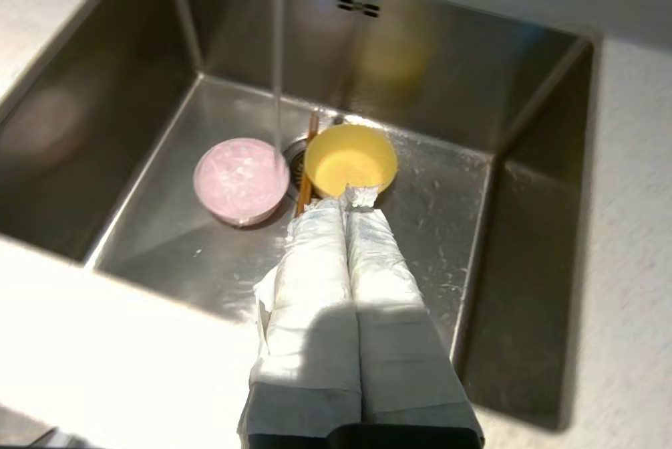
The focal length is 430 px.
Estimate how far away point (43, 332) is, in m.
0.304
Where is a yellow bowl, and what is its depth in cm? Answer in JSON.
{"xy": [349, 158], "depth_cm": 60.5}
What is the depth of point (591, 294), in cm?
31.4
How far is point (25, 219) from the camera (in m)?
0.455
